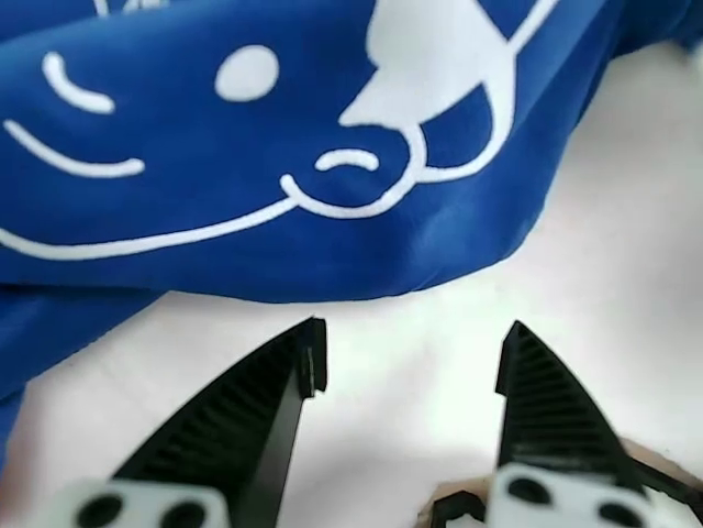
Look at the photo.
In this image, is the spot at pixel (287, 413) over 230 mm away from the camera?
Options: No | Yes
No

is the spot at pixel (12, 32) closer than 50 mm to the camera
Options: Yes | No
No

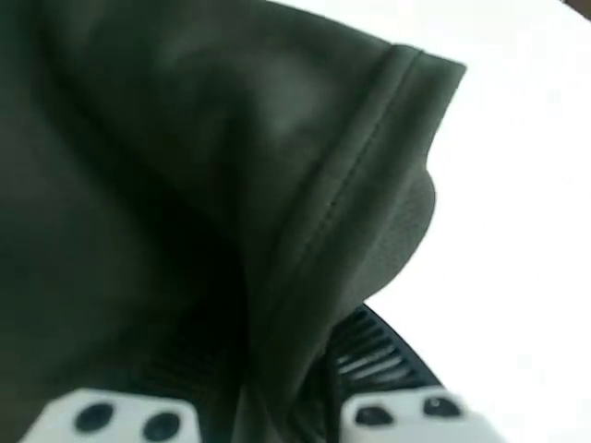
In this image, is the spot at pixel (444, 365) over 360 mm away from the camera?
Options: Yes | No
No

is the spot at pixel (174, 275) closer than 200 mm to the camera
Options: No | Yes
Yes

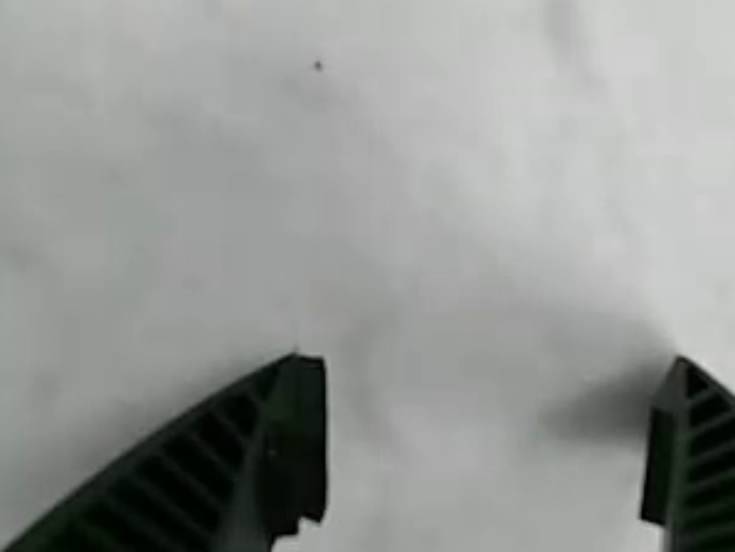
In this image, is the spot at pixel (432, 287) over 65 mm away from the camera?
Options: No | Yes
Yes

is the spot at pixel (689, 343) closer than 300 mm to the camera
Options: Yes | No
Yes

